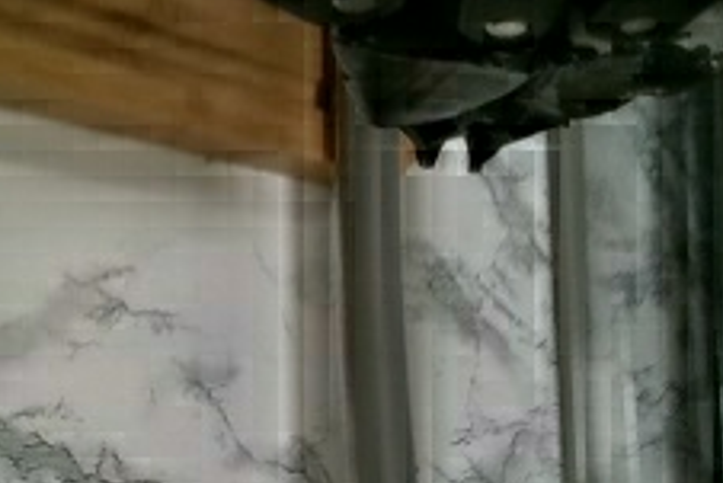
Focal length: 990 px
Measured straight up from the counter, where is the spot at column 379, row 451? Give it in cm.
approximately 4 cm

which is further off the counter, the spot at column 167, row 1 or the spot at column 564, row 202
the spot at column 564, row 202

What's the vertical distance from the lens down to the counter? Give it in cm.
approximately 23 cm

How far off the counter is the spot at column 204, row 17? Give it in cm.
approximately 2 cm

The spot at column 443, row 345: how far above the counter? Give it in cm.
approximately 0 cm

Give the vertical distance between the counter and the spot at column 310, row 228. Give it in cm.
approximately 0 cm

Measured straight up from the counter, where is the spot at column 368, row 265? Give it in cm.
approximately 3 cm

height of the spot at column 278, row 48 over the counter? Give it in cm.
approximately 2 cm

